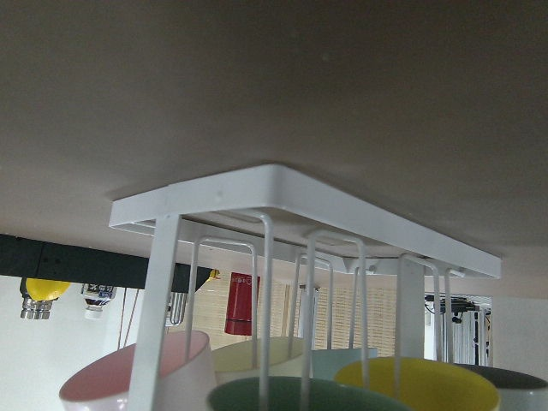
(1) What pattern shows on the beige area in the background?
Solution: It has fine horizontal lines, like slats.
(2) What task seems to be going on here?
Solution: Handling cups on a rack
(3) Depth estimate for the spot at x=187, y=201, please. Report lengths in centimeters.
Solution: 15.9 centimeters
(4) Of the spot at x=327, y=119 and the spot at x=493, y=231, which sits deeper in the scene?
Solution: the spot at x=493, y=231
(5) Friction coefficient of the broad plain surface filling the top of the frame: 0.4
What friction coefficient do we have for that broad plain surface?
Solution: The friction coefficient is given as 0.4.
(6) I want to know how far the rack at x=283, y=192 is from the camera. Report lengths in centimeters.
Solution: 12.8 centimeters
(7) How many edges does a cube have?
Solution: A cube has 12 edges.
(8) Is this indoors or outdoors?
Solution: Indoors, in a room
